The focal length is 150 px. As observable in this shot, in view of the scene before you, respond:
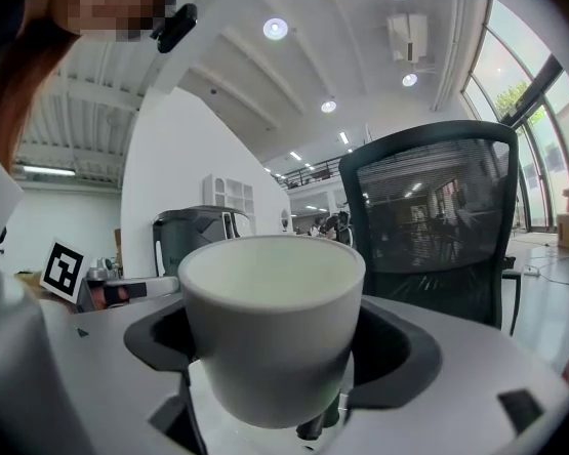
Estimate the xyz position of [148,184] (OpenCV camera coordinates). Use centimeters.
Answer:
(-113.3, -34.3, 99.5)

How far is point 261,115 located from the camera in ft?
18.620

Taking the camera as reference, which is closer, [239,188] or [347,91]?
[239,188]

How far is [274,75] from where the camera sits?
411.5cm

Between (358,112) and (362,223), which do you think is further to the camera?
(358,112)

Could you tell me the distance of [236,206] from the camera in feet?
9.006

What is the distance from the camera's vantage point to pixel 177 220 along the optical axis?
2.968 ft

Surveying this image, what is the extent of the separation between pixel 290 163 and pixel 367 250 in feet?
28.426

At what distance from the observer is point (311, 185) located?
21.639ft

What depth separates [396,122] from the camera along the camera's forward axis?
184.46 inches

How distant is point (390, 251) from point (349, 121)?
7.385 meters

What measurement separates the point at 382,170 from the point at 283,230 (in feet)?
13.443

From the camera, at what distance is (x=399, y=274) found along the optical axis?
0.368 meters

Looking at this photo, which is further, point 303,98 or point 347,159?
point 303,98

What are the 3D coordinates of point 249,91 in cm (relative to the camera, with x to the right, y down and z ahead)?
(-129.4, -528.0, 469.7)

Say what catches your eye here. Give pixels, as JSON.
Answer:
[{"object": "white mug", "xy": [272, 335]}]

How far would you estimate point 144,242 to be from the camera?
3.166 feet

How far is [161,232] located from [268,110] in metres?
7.091
